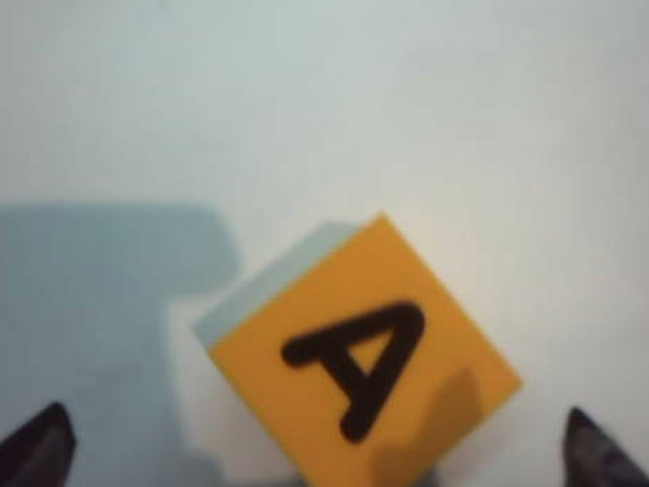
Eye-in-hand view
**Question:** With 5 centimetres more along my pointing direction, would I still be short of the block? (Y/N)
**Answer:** N

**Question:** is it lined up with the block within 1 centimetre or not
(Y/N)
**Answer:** N

